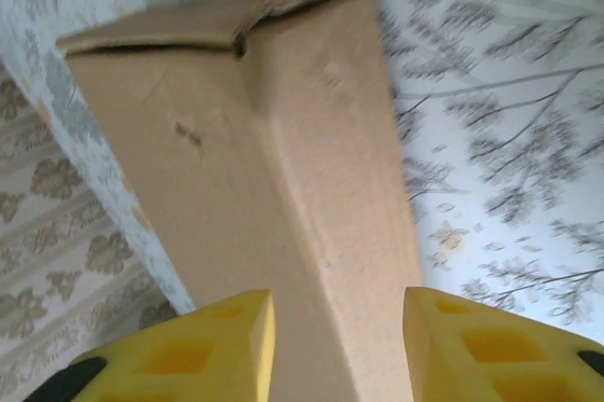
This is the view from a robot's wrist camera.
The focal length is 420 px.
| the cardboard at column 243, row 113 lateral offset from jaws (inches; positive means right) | -1.1 |
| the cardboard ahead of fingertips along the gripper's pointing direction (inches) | 1.9 |
